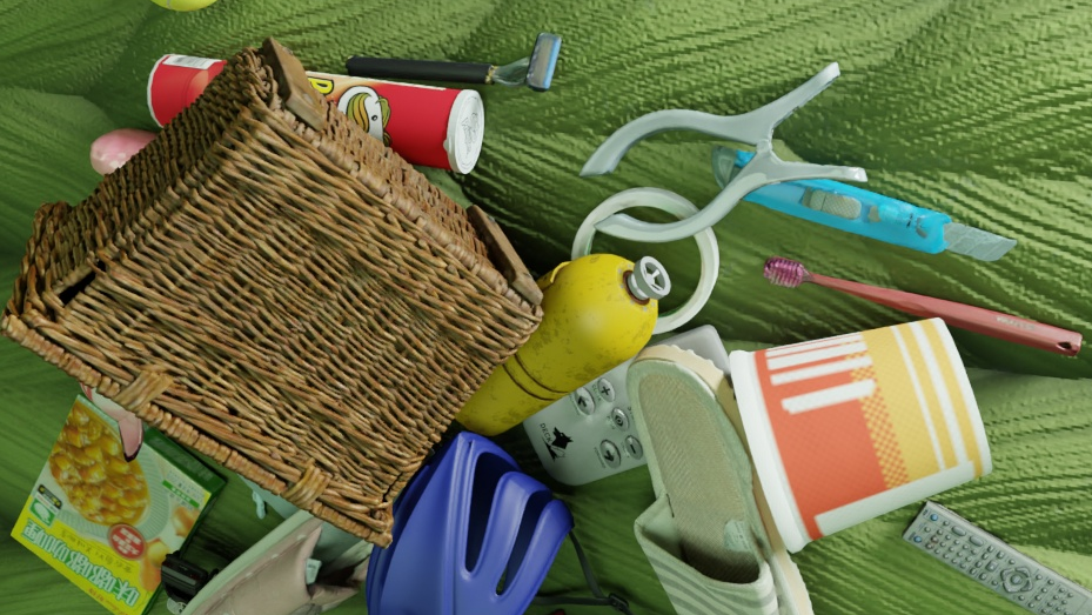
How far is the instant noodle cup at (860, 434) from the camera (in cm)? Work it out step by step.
Edge pixels: (751, 456), (970, 381)
Physical size parallel to the image plane ≈ 13.7 cm
Apparent size = sqrt((970 - 751)^2 + (456 - 381)^2) = 231 px
Focal length ≈ 1080 px
Depth = focal length * physical size / apparent size = 1080 * 13.7 / 231 = 64.1 cm
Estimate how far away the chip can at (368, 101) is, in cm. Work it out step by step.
Edge pixels: (146, 93), (484, 133)
Physical size parallel to the image plane ≈ 22.0 cm
Apparent size = sqrt((484 - 146)^2 + (133 - 93)^2) = 340 px
Depth = focal length * physical size / apparent size = 1080 * 22.0 / 340 = 69.9 cm
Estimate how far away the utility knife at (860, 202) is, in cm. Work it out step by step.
Edge pixels: (710, 162), (1007, 253)
Physical size parallel to the image plane ≈ 18.6 cm
Apparent size = sqrt((1007 - 710)^2 + (253 - 162)^2) = 311 px
Depth = focal length * physical size / apparent size = 1080 * 18.6 / 311 = 64.6 cm
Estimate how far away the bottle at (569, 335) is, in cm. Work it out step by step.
Edge pixels: (456, 415), (669, 286)
Physical size parallel to the image plane ≈ 15.6 cm
Apparent size = sqrt((669 - 456)^2 + (415 - 286)^2) = 249 px
Depth = focal length * physical size / apparent size = 1080 * 15.6 / 249 = 67.7 cm
